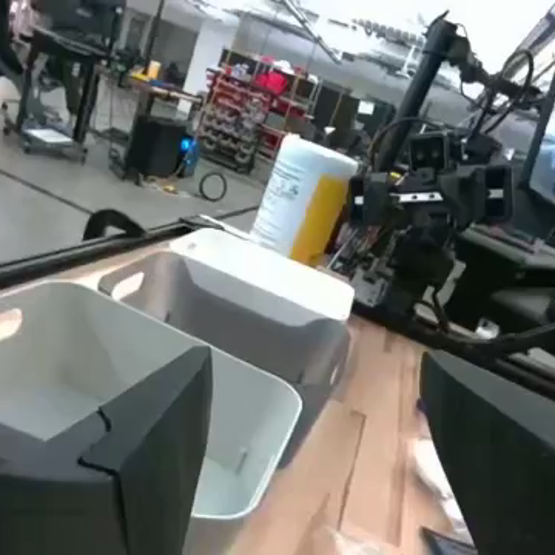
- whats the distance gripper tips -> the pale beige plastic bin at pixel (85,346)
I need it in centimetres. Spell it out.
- Thirty-one centimetres
